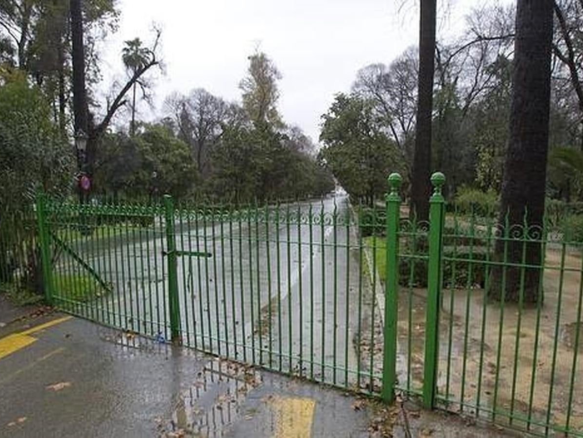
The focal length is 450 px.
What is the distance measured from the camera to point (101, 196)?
7029 mm

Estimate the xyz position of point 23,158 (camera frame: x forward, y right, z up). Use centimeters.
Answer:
(669, -387, 87)

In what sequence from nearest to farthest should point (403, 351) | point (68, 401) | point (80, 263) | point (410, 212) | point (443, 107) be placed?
1. point (68, 401)
2. point (403, 351)
3. point (80, 263)
4. point (410, 212)
5. point (443, 107)

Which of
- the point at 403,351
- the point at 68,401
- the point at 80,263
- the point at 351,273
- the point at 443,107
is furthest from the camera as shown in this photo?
the point at 443,107

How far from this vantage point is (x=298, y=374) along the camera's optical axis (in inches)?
176

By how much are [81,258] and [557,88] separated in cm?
1866

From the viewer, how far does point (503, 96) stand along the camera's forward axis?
19563 mm

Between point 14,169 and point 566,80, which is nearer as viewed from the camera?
point 14,169

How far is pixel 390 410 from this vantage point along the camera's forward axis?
371 cm

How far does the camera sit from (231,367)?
4.65 meters

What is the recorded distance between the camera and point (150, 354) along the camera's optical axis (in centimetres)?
502

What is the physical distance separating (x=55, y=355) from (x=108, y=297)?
2.30 m

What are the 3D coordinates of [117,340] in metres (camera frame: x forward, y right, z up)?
(5.43, -2.05, -1.44)

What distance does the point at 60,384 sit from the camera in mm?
4345

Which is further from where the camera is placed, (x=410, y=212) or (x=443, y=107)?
(x=443, y=107)

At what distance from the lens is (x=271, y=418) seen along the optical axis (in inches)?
144

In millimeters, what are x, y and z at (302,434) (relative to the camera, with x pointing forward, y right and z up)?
(3406, 86, -1627)

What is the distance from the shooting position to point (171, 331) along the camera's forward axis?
5.35 metres

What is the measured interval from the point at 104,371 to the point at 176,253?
4.48 ft

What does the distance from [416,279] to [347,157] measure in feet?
64.7

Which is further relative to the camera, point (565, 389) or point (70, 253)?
point (70, 253)

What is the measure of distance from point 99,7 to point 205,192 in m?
12.9

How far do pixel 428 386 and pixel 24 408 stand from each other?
3.40 metres
